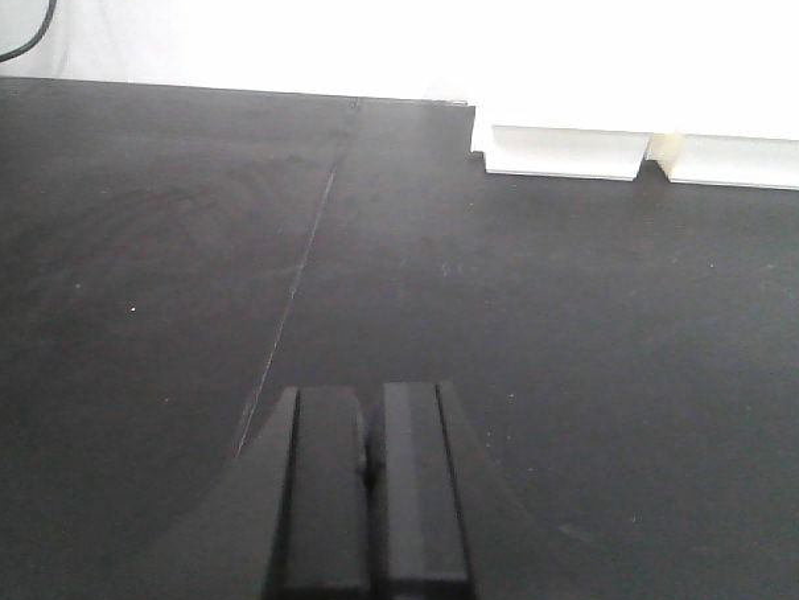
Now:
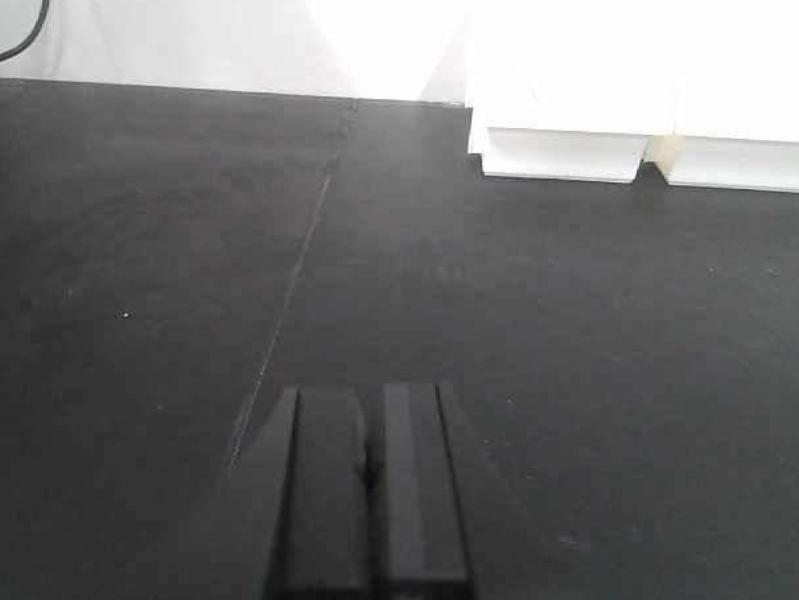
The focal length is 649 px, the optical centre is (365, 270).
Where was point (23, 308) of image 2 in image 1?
[31, 303]
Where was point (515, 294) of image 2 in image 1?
[518, 289]
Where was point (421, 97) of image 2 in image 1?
[425, 95]
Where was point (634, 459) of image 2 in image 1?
[634, 451]
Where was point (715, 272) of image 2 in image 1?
[716, 269]
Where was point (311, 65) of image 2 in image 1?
[315, 64]
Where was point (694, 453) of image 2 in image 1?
[693, 446]
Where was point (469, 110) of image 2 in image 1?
[472, 108]
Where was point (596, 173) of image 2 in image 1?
[598, 171]
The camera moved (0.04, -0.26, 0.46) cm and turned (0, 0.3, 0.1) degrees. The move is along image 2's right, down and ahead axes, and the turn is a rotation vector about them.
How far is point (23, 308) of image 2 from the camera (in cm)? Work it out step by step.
In image 1: (31, 303)
Lens distortion: small
Without the rotation = (31, 303) rotated by (0, -0.3, -0.1) degrees = (27, 304)
Shift in x = 27 - 23 = 4 px, too small to triangulate
Depth by eye ≈ 39.5 cm
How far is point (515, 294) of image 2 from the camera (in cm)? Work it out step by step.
In image 1: (518, 289)
Lens distortion: small
Without the rotation = (518, 289) rotated by (0, -0.3, -0.1) degrees = (514, 289)
Shift in y = 289 - 294 = -5 px, too small to triangulate
Depth by eye ≈ 42.4 cm
